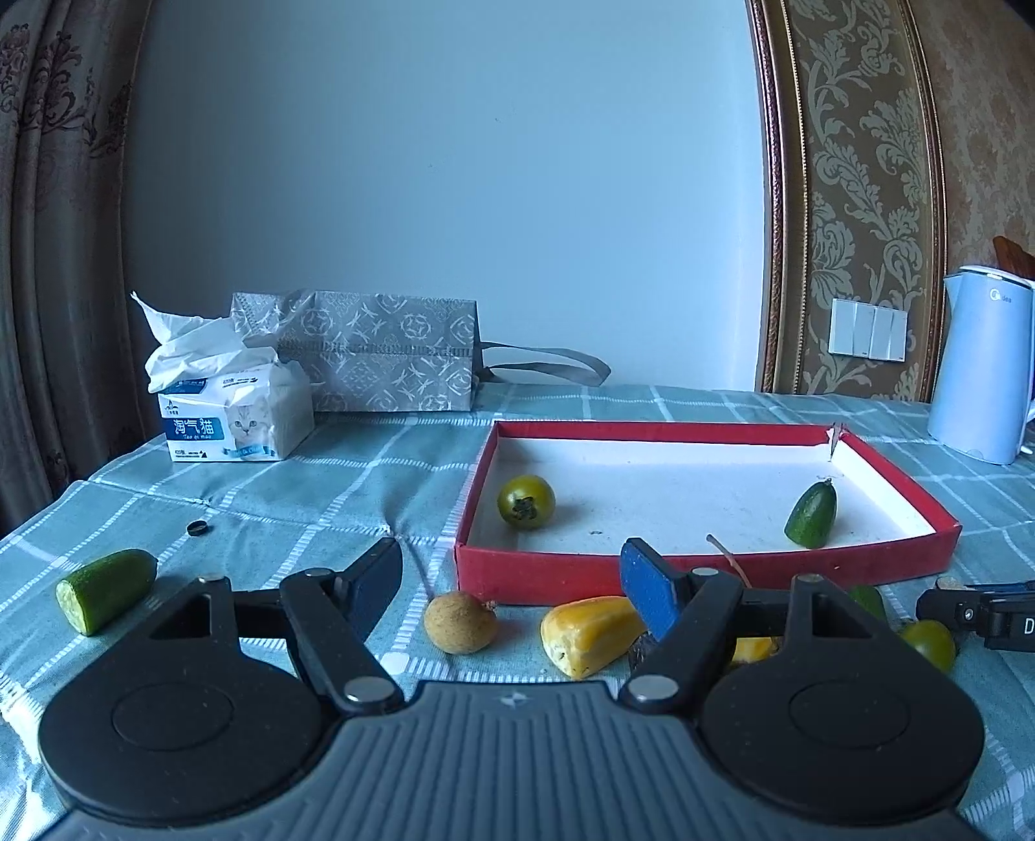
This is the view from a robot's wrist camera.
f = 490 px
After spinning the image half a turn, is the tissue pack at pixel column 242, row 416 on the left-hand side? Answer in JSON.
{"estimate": "no"}
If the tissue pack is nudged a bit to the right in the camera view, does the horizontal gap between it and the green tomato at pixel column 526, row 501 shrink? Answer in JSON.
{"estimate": "yes"}
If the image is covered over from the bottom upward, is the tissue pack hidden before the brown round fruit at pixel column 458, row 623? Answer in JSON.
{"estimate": "no"}
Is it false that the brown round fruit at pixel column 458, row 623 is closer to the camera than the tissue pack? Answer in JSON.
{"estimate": "no"}
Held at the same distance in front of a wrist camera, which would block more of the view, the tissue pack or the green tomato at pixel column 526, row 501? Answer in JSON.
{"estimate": "the tissue pack"}
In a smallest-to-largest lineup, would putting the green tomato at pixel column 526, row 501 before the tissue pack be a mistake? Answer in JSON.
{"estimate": "no"}
